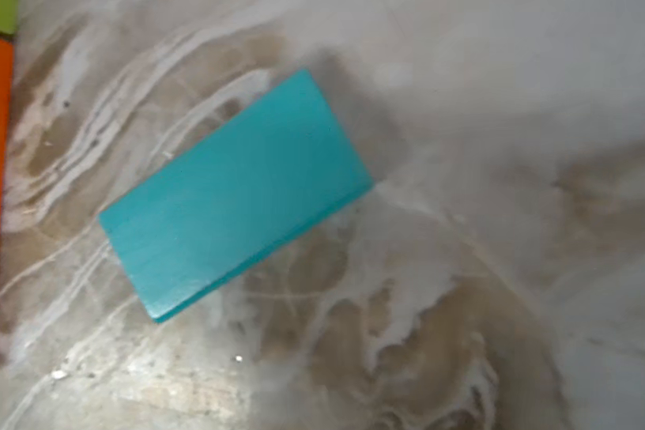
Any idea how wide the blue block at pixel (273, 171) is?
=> around 0.029 m
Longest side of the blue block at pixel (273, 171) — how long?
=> around 0.060 m
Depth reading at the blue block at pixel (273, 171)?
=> around 0.120 m
